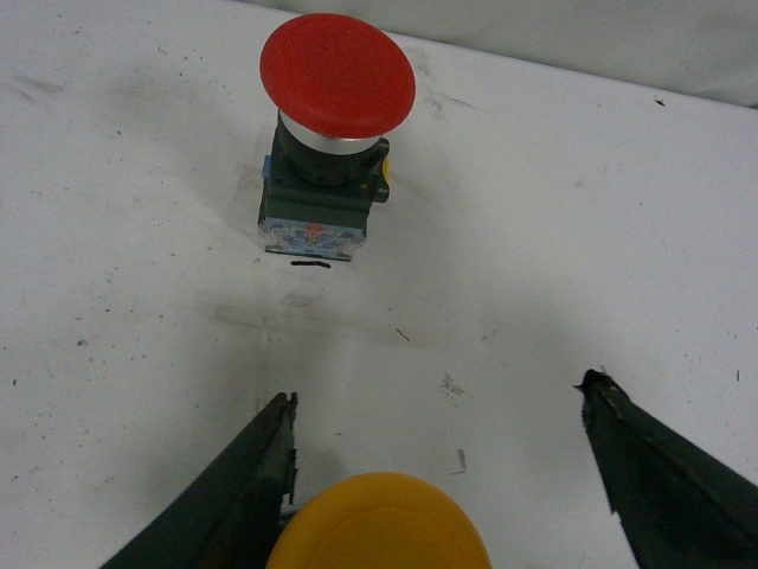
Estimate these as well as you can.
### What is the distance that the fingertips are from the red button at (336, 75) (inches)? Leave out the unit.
3

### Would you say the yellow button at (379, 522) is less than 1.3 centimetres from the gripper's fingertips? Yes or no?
No.

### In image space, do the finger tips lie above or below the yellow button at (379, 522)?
Above.

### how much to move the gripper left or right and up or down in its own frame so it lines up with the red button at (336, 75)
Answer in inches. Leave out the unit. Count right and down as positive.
[-1, -2]

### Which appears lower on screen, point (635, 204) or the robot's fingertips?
The robot's fingertips.

